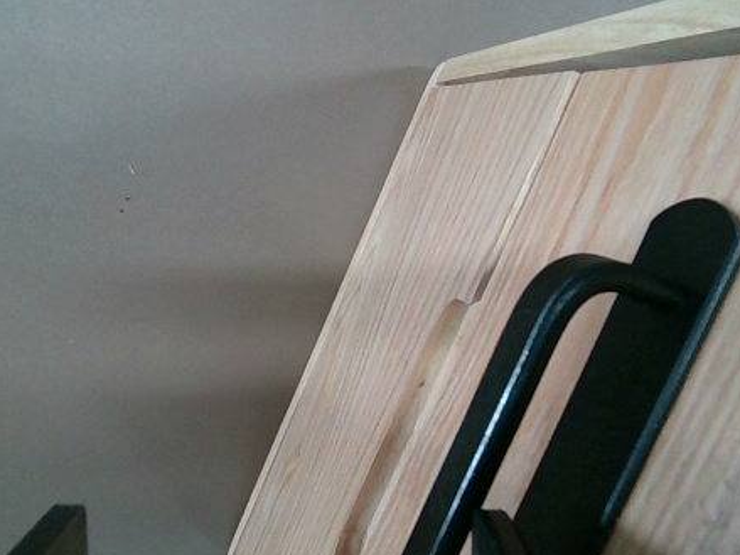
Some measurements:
tool-frame planar gripper move to the black bar handle at (506, 419)	5.1 centimeters to the right; 2.6 centimeters up
